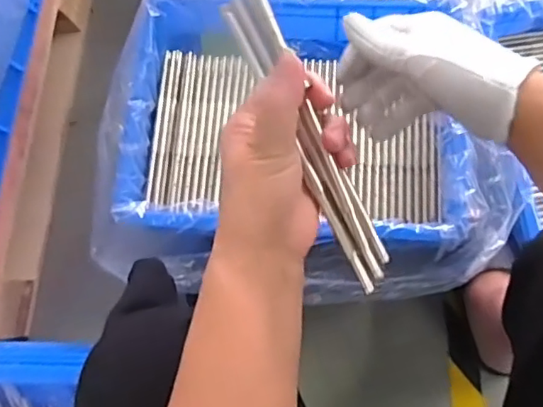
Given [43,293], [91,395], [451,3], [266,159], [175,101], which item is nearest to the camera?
[266,159]

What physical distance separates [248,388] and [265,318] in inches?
1.44

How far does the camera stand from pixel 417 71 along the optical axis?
0.333 meters

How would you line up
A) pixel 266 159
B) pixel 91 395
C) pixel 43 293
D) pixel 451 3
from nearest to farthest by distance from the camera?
pixel 266 159 < pixel 91 395 < pixel 451 3 < pixel 43 293

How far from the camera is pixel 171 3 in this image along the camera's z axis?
0.706 meters

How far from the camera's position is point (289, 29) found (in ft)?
2.327

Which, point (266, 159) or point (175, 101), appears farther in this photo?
point (175, 101)

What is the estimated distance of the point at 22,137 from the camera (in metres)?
0.810

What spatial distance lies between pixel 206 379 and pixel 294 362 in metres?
0.054

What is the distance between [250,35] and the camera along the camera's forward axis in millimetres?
374

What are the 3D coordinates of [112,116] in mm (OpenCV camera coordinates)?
(-194, -110, 690)

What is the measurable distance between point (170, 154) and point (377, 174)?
10.40 inches

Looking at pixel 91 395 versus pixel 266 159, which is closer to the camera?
pixel 266 159

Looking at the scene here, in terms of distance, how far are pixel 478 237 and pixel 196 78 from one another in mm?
410

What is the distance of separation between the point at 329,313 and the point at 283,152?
1.701ft

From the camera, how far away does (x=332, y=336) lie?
0.803 metres

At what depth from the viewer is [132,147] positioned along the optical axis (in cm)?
67.8

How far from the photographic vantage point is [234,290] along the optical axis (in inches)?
12.80

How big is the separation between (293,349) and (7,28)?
1.610 feet

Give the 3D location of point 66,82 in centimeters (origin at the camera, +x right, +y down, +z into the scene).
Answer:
(-32.8, -19.9, 90.0)

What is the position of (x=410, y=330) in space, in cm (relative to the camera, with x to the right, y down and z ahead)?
(19.8, 17.4, 81.4)

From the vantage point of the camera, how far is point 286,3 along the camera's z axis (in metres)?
0.689

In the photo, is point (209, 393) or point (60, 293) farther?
point (60, 293)
